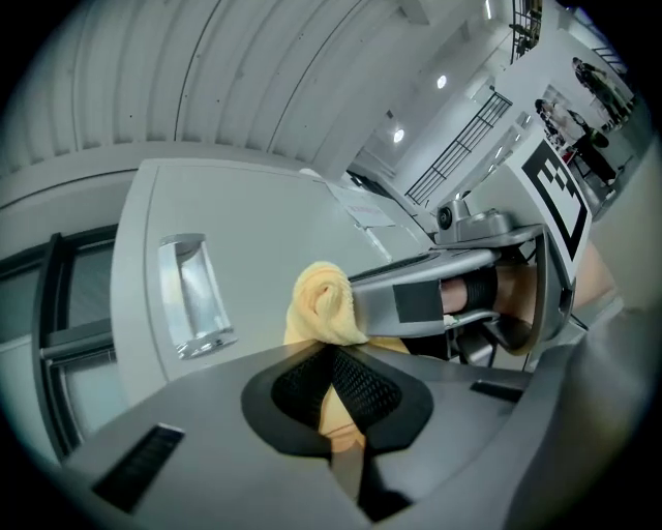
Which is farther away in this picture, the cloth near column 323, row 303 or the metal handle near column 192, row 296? The metal handle.
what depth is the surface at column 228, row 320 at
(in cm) 10.3 cm.
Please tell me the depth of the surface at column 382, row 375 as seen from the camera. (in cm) 5.9 cm.
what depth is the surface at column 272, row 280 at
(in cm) 14.5 cm.
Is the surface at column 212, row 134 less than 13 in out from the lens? No.
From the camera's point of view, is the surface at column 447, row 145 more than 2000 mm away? Yes.
